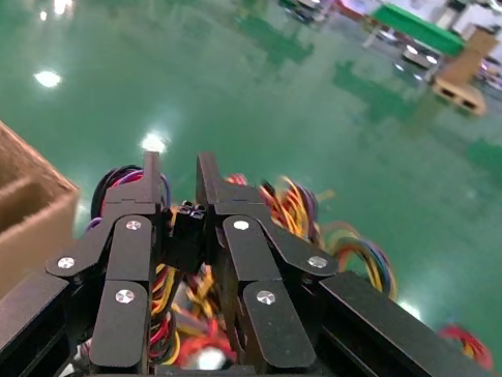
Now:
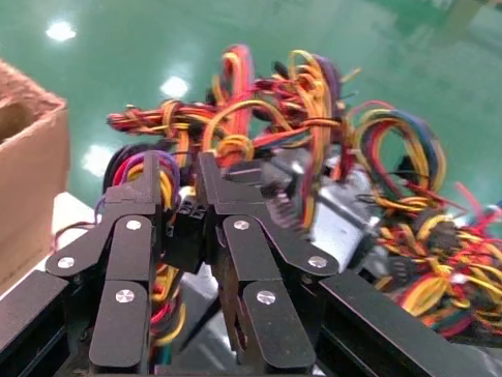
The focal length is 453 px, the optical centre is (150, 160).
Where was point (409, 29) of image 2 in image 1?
[378, 119]
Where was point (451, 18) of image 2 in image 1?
[416, 114]
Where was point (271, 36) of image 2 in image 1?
[252, 112]
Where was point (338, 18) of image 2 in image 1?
[315, 101]
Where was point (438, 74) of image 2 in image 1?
[402, 165]
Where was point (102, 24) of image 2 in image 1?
[95, 82]
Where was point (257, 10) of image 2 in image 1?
[240, 86]
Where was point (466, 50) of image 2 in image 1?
[428, 145]
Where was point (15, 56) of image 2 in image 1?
[7, 103]
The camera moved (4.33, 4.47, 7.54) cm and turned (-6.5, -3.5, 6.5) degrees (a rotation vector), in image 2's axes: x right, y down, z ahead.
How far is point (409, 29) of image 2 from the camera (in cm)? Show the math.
Match in image 1: (378, 119)
Lens distortion: small
Corrected for the turn = (378, 119) rotated by (6.5, 3.5, -6.5) degrees = (409, 35)
Parallax in y = 35 - 29 = 6 px, too small to triangulate
Estimated depth: about 377.1 cm
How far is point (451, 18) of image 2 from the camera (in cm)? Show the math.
Match in image 1: (416, 114)
Lens distortion: small
Corrected for the turn = (416, 114) rotated by (6.5, 3.5, -6.5) degrees = (451, 25)
Parallax in y = 25 - 18 = 7 px, too small to triangulate
Estimated depth: about 412.2 cm
